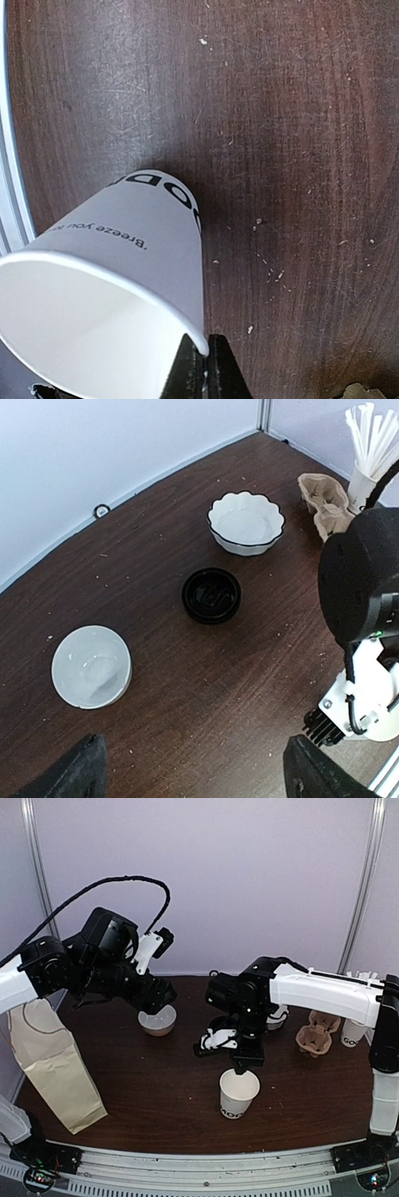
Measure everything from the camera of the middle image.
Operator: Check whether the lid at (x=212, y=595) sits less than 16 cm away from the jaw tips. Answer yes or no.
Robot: No.
